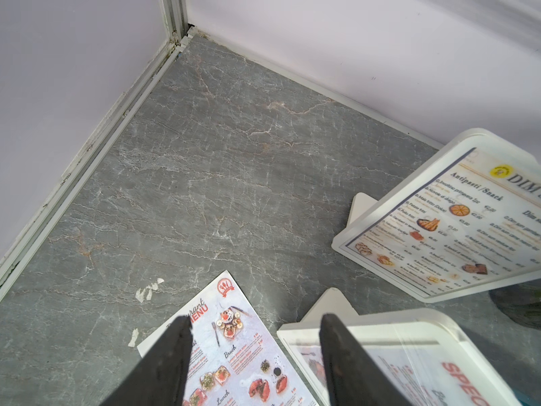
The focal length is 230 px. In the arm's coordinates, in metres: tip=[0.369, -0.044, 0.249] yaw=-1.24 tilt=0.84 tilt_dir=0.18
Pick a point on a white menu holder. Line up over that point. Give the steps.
White menu holder: at (470, 229)
Going straight down, the gripper lands at: (224, 303)
Gap right in the picture ≈ 0.245 m
Gap up in the picture ≈ 0.069 m
Picture right, in the arm's axes = (cos(yaw), sin(yaw)) = (cos(-1.24), sin(-1.24)) = (0.325, -0.946)
Picture up, in the arm's axes = (-sin(yaw), cos(yaw)) = (0.946, 0.325)
Move = gap right * picture right + gap up * picture up = 0.245 * (0.325, -0.946) + 0.069 * (0.946, 0.325) = (0.145, -0.209) m
Goal = tip + move = (0.369, -0.044) + (0.145, -0.209) = (0.514, -0.253) m
Distance to move = sqrt(0.145^2 + (-0.209)^2) = 0.254 m
Lined up to begin with (within 0.02 m)? 0.254 >= 0.02, so no
